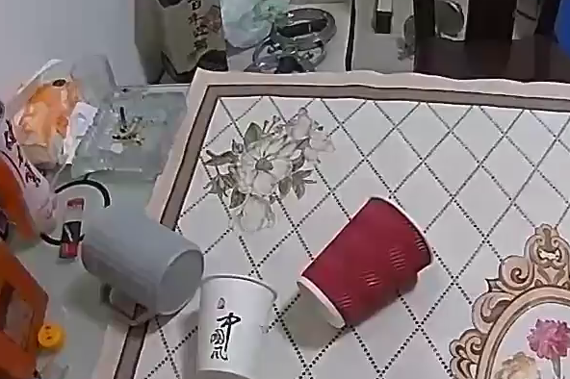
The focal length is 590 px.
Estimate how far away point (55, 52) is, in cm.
88.6
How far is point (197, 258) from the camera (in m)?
0.584
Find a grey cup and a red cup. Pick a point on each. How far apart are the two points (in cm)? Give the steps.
Grey cup: at (144, 261), depth ≈ 54.6 cm
Red cup: at (374, 261), depth ≈ 54.0 cm
Offset in the image plane ≈ 21.6 cm
Depth offset = 54.6 − 54.0 = 0.6 cm
Distance = √(offset in the image plane² + depth offset²) = √(21.6² + 0.6²) = 21.6 cm
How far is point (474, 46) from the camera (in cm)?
135.9
